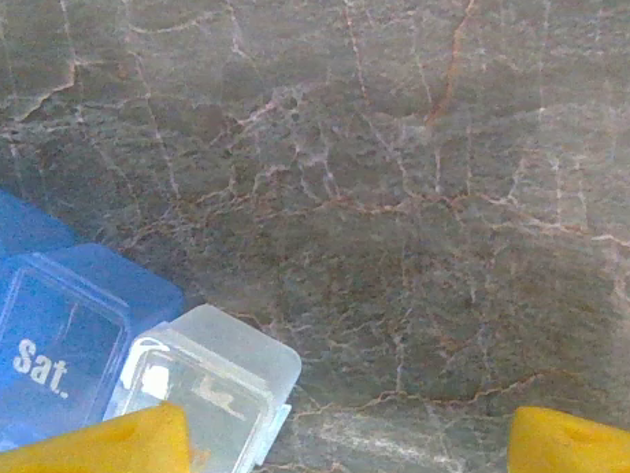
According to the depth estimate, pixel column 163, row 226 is 0.12 m from the camera.
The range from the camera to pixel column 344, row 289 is 0.11 m.
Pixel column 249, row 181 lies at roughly 0.11 m from the camera.
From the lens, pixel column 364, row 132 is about 0.10 m away.
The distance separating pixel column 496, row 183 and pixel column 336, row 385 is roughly 0.05 m.
